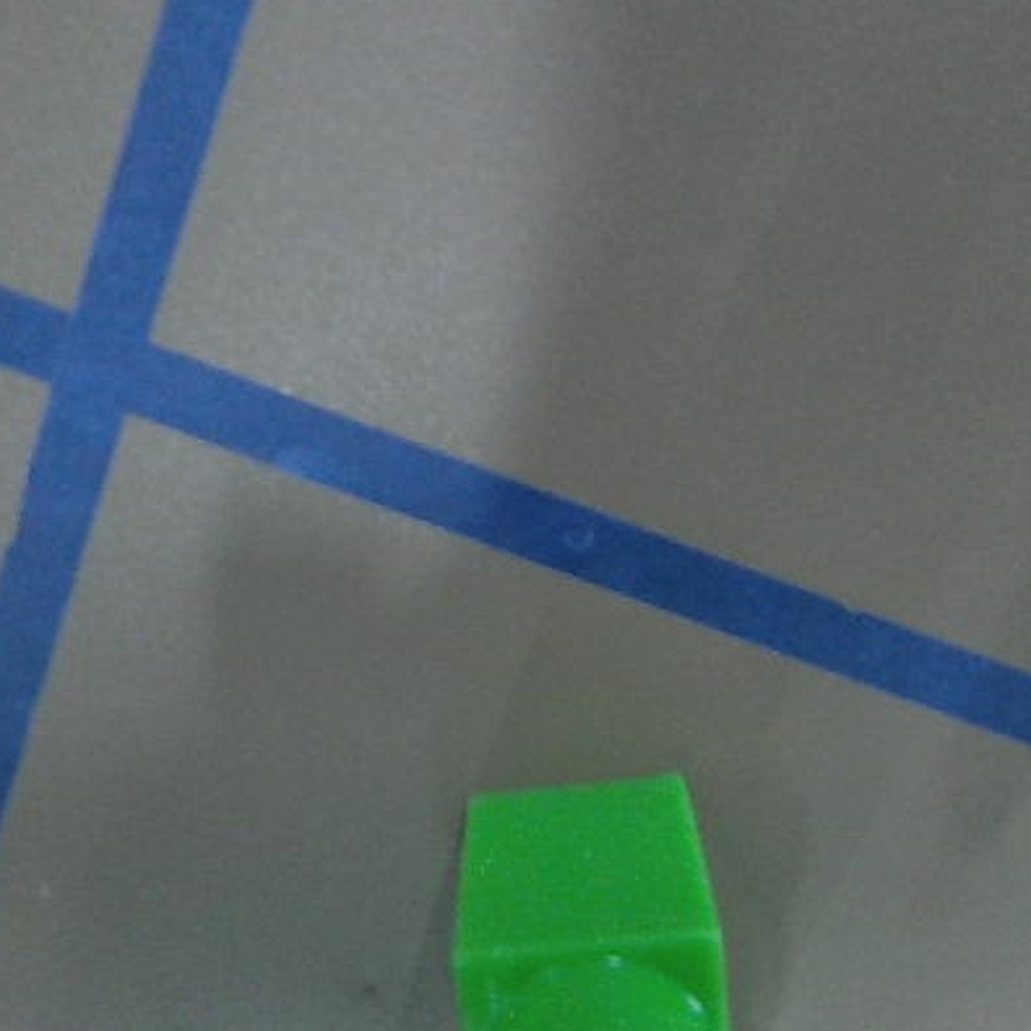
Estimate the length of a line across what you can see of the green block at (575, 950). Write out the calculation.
Physical span: about 3.1 cm
Edges: (453, 960), (718, 940)
Apparent span = sqrt((718 - 453)^2 + (960 - 940)^2) = 266 px
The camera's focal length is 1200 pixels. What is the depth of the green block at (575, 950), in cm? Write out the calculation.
Distance = focal length * physical span / apparent span = 1200 * 3.1 / 266 = 14.0 cm
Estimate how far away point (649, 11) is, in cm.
14.5
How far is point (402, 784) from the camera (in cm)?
17.1
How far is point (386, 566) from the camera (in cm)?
16.3
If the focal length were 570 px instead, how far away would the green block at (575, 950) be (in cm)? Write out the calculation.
Distance = focal length * physical span / apparent span = 570 * 3.1 / 266 = 6.6 cm
